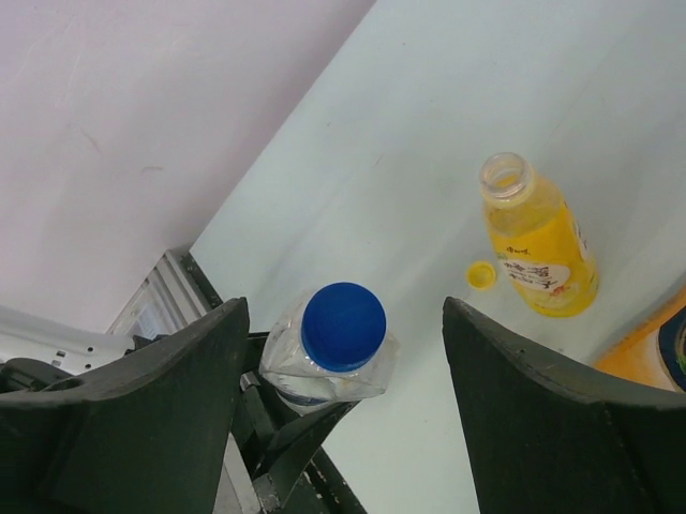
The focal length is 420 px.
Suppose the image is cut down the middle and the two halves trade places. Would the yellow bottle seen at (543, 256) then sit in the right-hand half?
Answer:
no
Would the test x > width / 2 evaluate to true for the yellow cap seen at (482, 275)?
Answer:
yes
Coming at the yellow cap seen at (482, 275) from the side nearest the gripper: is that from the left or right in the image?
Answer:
left
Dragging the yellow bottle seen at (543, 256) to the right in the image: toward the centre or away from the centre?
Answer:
away from the centre
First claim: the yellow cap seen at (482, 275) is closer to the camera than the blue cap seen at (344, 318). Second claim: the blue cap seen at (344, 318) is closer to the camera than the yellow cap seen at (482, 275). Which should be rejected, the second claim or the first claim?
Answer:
the first claim
